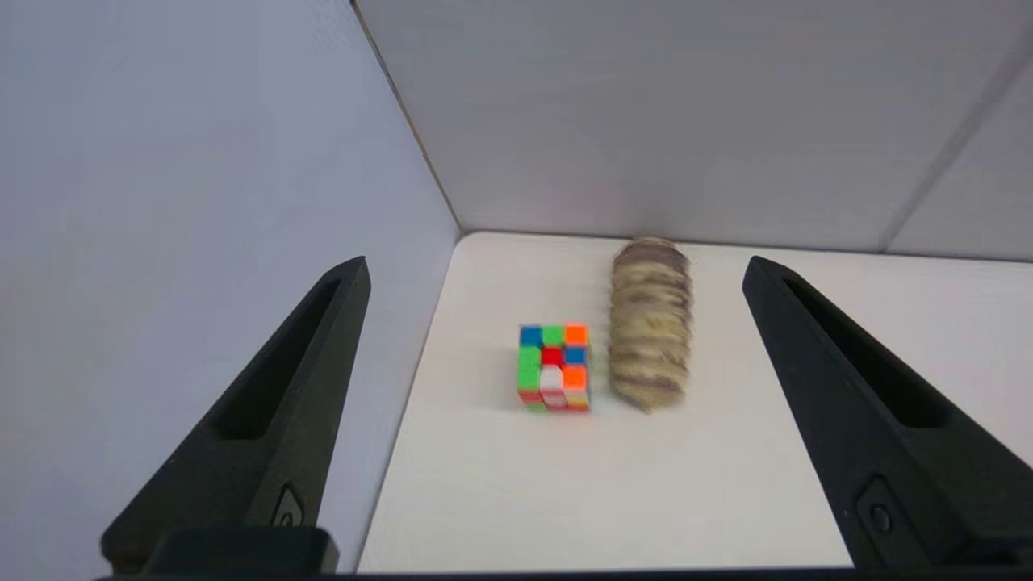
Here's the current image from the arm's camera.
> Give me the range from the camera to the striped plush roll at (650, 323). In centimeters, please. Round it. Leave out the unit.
43
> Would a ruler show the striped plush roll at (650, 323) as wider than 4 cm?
Yep
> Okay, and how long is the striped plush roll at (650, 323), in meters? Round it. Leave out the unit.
0.16
